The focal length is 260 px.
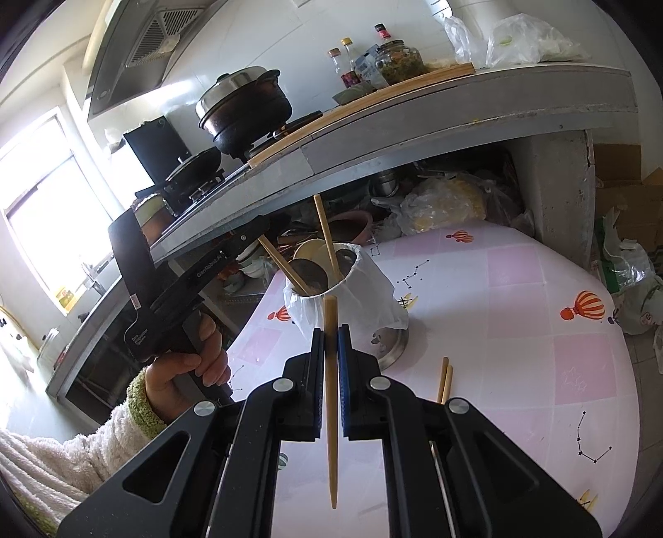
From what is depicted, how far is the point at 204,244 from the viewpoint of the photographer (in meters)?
1.188

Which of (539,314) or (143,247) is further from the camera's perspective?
(539,314)

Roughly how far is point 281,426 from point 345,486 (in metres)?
0.274

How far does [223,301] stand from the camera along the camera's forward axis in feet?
3.962

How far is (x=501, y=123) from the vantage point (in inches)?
9.46

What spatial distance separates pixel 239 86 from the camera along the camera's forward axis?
52.8 cm

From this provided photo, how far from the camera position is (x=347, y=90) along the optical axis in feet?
1.798

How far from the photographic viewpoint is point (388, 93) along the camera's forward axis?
11.55 inches

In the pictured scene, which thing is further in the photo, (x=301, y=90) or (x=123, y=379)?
(x=123, y=379)

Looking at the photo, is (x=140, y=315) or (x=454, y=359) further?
(x=454, y=359)

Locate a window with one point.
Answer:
(62, 206)

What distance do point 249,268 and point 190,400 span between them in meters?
0.854

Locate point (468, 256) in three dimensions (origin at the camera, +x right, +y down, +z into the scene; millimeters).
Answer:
(260, -31, 421)

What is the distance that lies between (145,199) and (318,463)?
1.215 metres

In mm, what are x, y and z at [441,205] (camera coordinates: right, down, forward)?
(244, -148, 502)

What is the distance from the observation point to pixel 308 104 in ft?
2.736

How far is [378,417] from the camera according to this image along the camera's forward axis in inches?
2.69

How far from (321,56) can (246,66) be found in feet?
1.142
